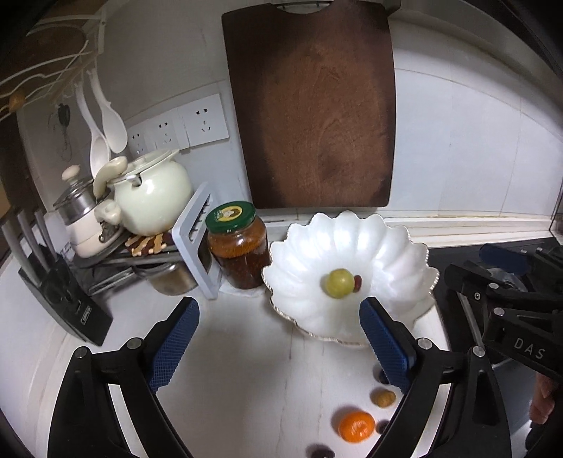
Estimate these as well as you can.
(1) Which direction, right or left, should a viewer glance to move from the brown-yellow fruit near (383, 398) over to the green-lidded jar in this picture?
Solution: Left
(2) If I put my fingers on the right side of the green-lidded jar, from the camera's view, are they between the green-lidded jar and the green round fruit near (339, 283)?
Solution: Yes
(3) Centered and lined up on top of the green-lidded jar, would the green round fruit near (339, 283) extend past both ends of it?
Solution: No
(4) To slip past the white scalloped bowl near (397, 254) without contact, should the gripper travel along the left or right part of the frame?
Solution: Left
(5) After flipping this image so top swaps with bottom, is the white scalloped bowl near (397, 254) on the left or right?
Solution: Right
